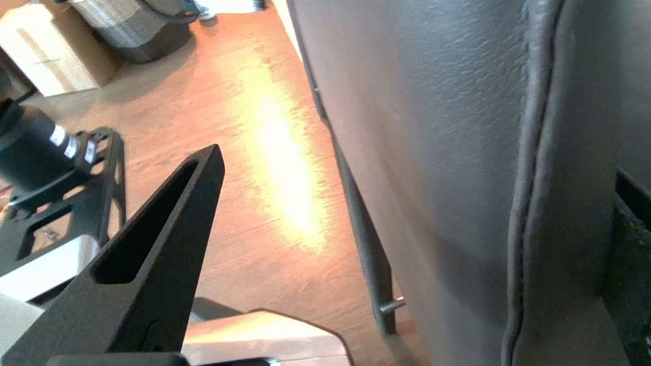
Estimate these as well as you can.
Operator: So how far away from us is point (308, 107) in this picture?
Robot: About 4.5 ft from the camera.
Operator: Let me know the depth of point (379, 339).
Robot: Roughly 2.6 ft.
Operator: What depth would a depth sensor at the camera report for point (189, 38)?
Robot: Somewhere near 6.6 ft.
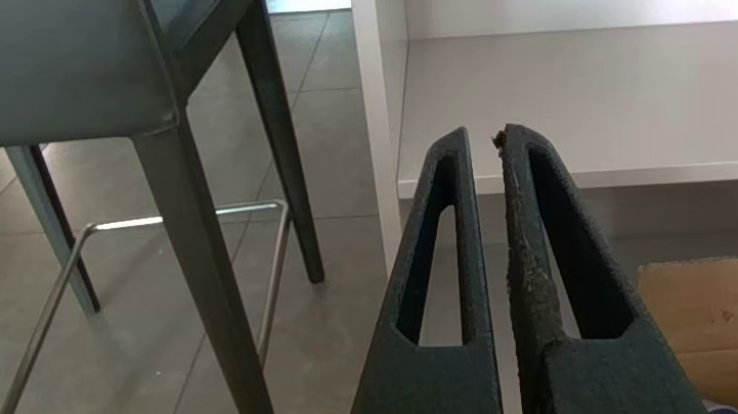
Operator: So how far away from us is point (237, 401) in this picture?
Robot: About 2.4 ft from the camera.
Operator: Let me know the depth of point (312, 51).
Robot: Roughly 6.7 ft.
Operator: What depth would a depth sensor at the camera report for point (99, 94)?
Robot: Somewhere near 1.7 ft.
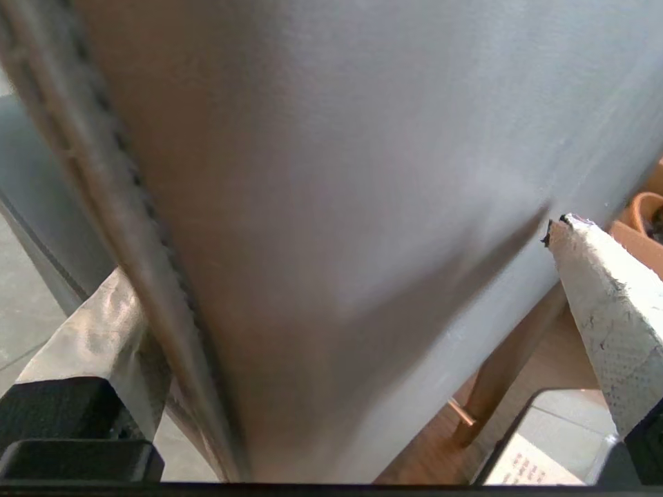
Operator: So how far away from us is point (443, 448) in this picture?
Robot: About 2.5 ft from the camera.
Operator: Let me know the depth of point (467, 442).
Robot: Roughly 2.5 ft.
Operator: What depth would a depth sensor at the camera report for point (420, 447)?
Robot: Somewhere near 2.4 ft.
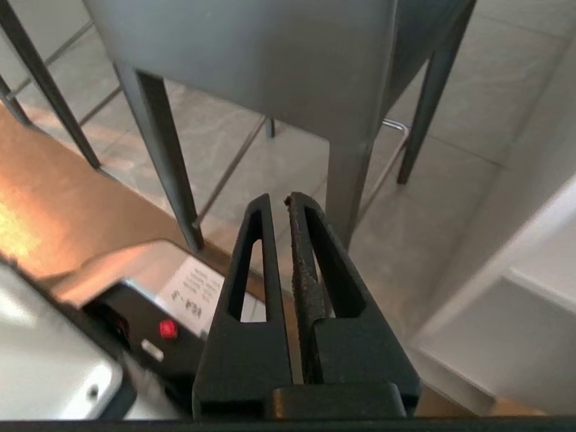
Operator: So how far away from us is point (204, 105) in this picture?
Robot: About 4.0 ft from the camera.
Operator: Let me know the depth of point (98, 134).
Robot: Roughly 3.8 ft.
Operator: What depth would a depth sensor at the camera report for point (180, 117)?
Robot: Somewhere near 3.9 ft.
